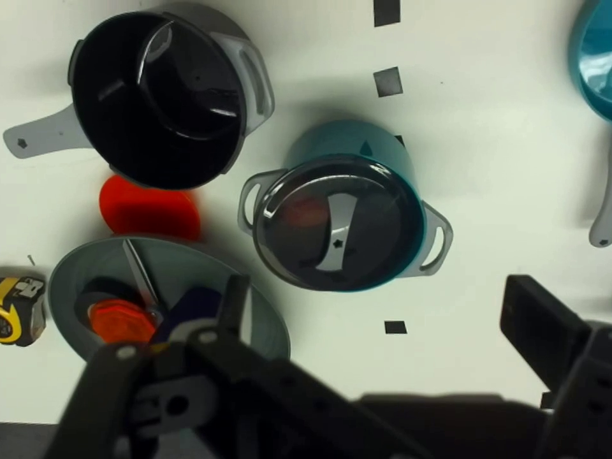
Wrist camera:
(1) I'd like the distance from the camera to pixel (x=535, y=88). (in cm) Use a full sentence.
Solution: In camera coordinates, pixel (x=535, y=88) has a depth of 34.3 cm.
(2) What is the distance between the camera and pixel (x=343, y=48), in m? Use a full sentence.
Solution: The camera sees pixel (x=343, y=48) at a depth of 0.339 m.
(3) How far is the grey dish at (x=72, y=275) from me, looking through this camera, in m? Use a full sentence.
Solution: The estimated depth of the grey dish at (x=72, y=275) from the camera is 0.445 m.
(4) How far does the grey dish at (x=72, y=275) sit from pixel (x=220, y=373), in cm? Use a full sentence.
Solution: The segment joining pixel (x=220, y=373) and the grey dish at (x=72, y=275) has a length of 40.4 cm.
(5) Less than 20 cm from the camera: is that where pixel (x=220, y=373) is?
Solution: Yes
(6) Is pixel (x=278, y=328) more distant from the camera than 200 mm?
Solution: Yes
